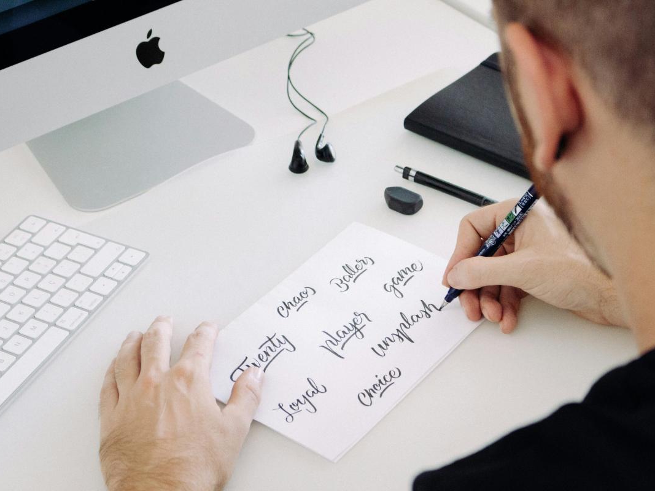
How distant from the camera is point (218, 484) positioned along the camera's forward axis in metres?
0.62

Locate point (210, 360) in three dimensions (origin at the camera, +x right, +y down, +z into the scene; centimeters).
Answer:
(-11, 11, 71)

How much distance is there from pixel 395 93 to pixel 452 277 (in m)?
0.40

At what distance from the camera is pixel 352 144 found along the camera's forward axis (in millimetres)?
962

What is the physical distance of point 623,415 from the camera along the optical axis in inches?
15.2

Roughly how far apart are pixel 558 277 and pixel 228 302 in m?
0.34

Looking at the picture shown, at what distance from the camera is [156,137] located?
3.22 ft

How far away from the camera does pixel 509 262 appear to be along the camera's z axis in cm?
73

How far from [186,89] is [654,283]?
0.78 metres

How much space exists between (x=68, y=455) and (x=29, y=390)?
0.31 ft

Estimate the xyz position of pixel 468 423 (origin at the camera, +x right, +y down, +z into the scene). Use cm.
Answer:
(13, 16, 65)

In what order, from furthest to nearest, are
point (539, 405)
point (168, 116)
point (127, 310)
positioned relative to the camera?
point (168, 116)
point (127, 310)
point (539, 405)

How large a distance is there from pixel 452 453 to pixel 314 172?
421mm

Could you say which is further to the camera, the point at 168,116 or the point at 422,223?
the point at 168,116

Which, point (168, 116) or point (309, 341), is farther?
point (168, 116)

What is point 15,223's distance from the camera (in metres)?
0.90

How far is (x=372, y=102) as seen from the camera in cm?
103

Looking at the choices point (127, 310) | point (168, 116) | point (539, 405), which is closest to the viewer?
point (539, 405)

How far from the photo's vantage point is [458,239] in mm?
788

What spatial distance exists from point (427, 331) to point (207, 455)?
0.80 feet

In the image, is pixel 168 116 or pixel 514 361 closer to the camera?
pixel 514 361

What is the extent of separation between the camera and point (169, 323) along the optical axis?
2.45ft

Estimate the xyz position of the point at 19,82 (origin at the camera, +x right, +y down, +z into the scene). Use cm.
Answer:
(-33, -18, 80)
